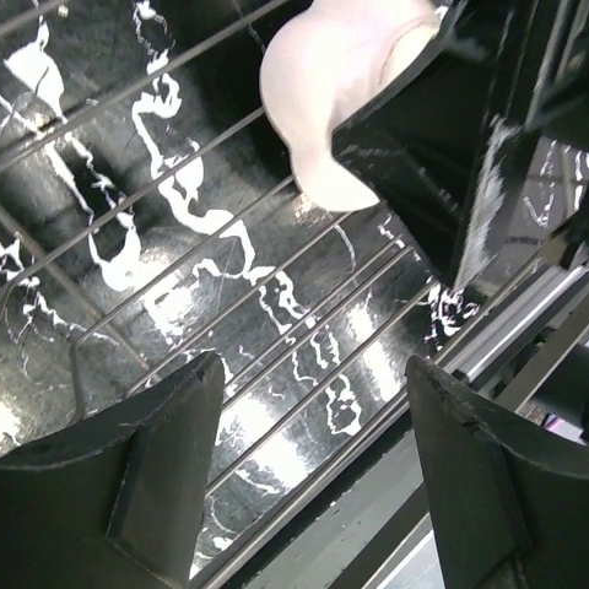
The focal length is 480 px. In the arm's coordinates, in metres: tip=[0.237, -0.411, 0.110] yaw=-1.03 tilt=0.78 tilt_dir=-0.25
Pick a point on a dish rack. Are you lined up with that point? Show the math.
Dish rack: pixel (118, 232)
Spot straight below the gripper: (200, 282)
Gap right in the image ≈ -0.033 m
Gap up in the image ≈ 0.027 m
Image right, in the arm's axes = (cos(yaw), sin(yaw)) = (cos(-1.03), sin(-1.03)) = (0.515, -0.857)
Image up, in the arm's axes = (-sin(yaw), cos(yaw)) = (0.857, 0.515)
Move = gap right * image right + gap up * image up = -0.033 * (0.515, -0.857) + 0.027 * (0.857, 0.515) = (0.006, 0.042) m
New position = tip + move = (0.237, -0.411) + (0.006, 0.042) = (0.243, -0.369) m
Distance to move = sqrt(0.006^2 + 0.042^2) = 0.042 m
Lined up (within 0.02 m)? 0.042 >= 0.02, so no
